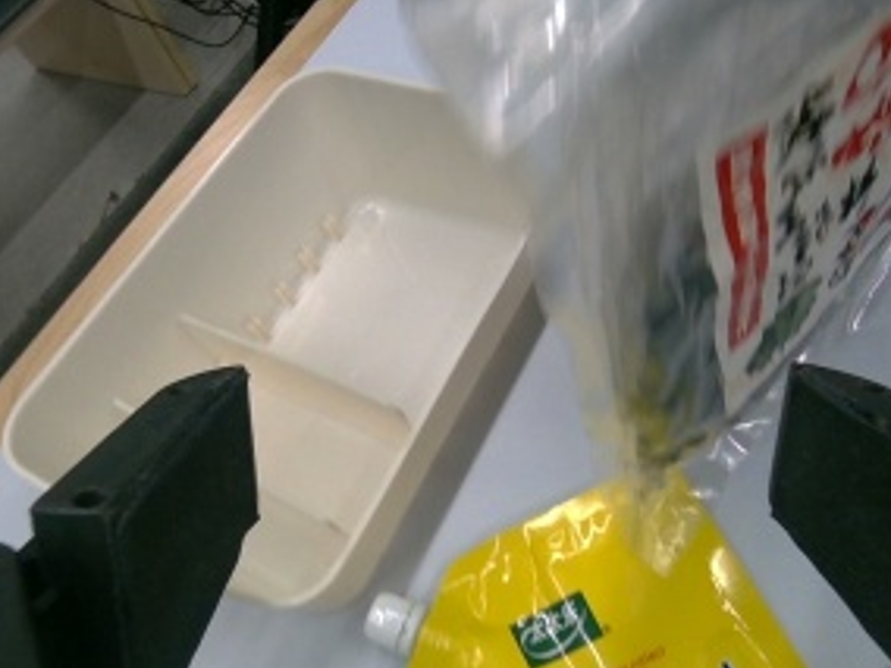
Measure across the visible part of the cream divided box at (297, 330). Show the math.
Physical span ≈ 15.8 cm
Edges: (159, 235), (446, 432)
Span in pixels = √((446 - 159)² + (432 - 235)²) = 348 px
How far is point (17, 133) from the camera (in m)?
1.657
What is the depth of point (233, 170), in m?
0.331
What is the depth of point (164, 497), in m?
0.070
